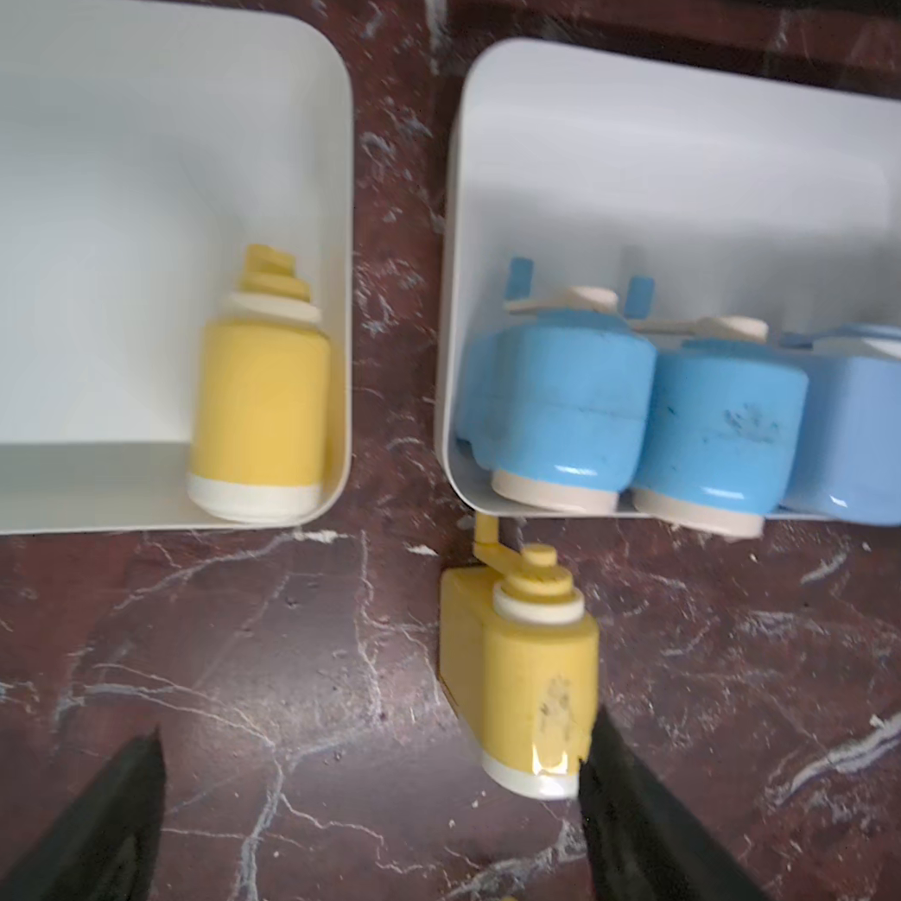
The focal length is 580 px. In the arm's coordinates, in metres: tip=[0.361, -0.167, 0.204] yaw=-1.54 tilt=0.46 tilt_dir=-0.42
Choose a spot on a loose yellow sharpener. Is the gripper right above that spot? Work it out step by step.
Loose yellow sharpener: at (523, 675)
Where the gripper would land: (288, 520)
Error right in the image ≈ 0.080 m
Error up in the image ≈ -0.042 m
Image right, in the arm's axes = (cos(yaw), sin(yaw)) = (cos(-1.54), sin(-1.54)) = (0.031, -1.000)
Image up, in the arm's axes = (-sin(yaw), cos(yaw)) = (1.000, 0.031)
Move = error right * image right + error up * image up = 0.080 * (0.031, -1.000) + (-0.042) * (1.000, 0.031) = (-0.040, -0.081) m
New position = tip + move = (0.361, -0.167) + (-0.040, -0.081) = (0.321, -0.248) m
Distance to move = sqrt((-0.040)^2 + (-0.081)^2) = 0.090 m
Lined up (within 0.02 m)? 0.090 >= 0.02, so no
